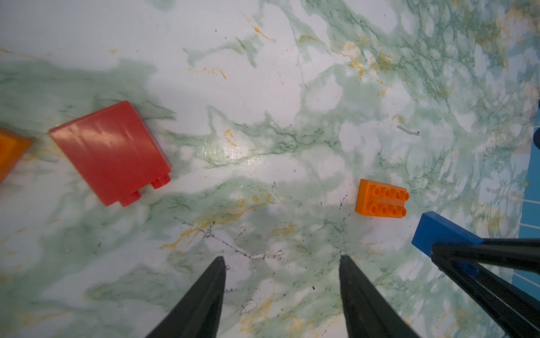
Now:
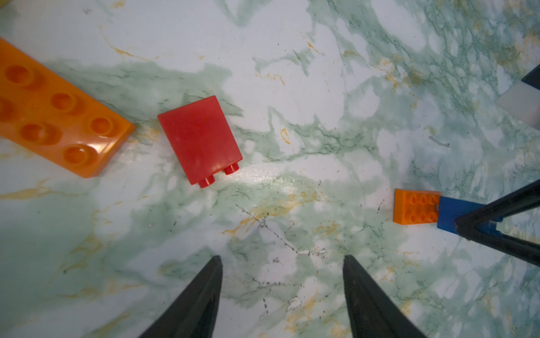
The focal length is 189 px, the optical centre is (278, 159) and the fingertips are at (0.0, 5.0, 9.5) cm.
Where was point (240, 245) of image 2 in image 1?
[182, 258]
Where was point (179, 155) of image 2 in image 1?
[85, 175]
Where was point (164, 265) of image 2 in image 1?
[91, 289]
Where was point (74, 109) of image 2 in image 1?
out of view
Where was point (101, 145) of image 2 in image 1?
out of view
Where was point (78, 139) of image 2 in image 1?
out of view
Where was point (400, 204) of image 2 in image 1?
[363, 195]
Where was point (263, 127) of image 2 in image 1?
[202, 130]
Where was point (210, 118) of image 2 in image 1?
[121, 128]
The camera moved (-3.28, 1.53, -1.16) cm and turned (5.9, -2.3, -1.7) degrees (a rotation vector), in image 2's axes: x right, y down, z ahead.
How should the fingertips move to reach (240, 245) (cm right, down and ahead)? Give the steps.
Match in image 1: (182, 258)
Lens distortion: small
Without the rotation = (182, 258) rotated by (-5.9, 2.3, 1.7) degrees = (183, 279)
Disparity in x = 183 - 240 = -57 px
Pixels from centre = 183 - 278 = -95 px
Depth = (focal length * move right - pixels from centre * move ahead) / disparity = (189 * (-3.28) - (-95) * (-1.16)) / (-57) = (-619.92 - 110.2) / (-57) = -730.12 / (-57) = 12.8 cm
Right of the camera: about -2.6 cm
Down from the camera: about 5.5 cm
From the fingertips = (right, down, depth) - fingertips = (-2.6, 5.5, 12.8) - (0.0, 5.0, 9.5) = (-2.6, 0.5, 3.3) cm
If I closed now, would that point be between the fingertips? no
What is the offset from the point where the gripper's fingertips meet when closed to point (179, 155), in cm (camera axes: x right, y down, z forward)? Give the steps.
Match in image 1: (85, 175)
Lens distortion: small
Without the rotation = (85, 175) rotated by (-5.9, 2.3, 1.7) degrees = (97, 188)
Disparity in x = 97 - 179 = -82 px
Pixels from centre = 97 - 278 = -181 px
Depth = (focal length * move right - pixels from centre * move ahead) / disparity = (189 * (-3.28) - (-181) * (-1.16)) / (-82) = (-619.92 - 209.96) / (-82) = -829.88 / (-82) = 10.1 cm
Right of the camera = (x - centre x) * depth / focal length = (179 - 278) * 10.1 / 189 = -5.3 cm
Down from the camera = (y - centre y) * depth / focal length = (155 - 159) * 10.1 / 189 = -0.2 cm
From the fingertips = (right, down, depth) - fingertips = (-5.3, -0.2, 10.1) - (0.0, 5.0, 9.5) = (-5.3, -5.2, 0.6) cm
If I closed now, would that point be between the fingertips? no
